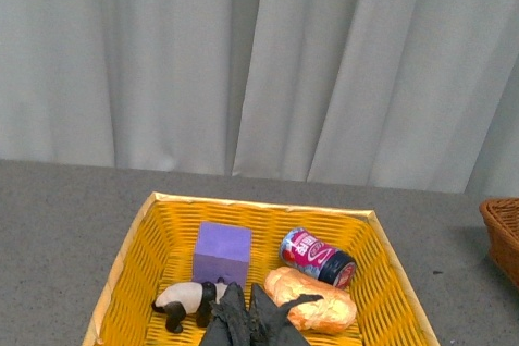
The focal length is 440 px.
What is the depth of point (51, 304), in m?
0.474
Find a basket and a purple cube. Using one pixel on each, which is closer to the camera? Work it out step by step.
Basket: at (514, 239), depth ~ 51.5 cm
Purple cube: at (223, 245), depth ~ 46.1 cm
Comparison: 46.1 < 51.5
Closer: purple cube
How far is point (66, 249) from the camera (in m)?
0.555
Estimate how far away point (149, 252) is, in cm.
50.5
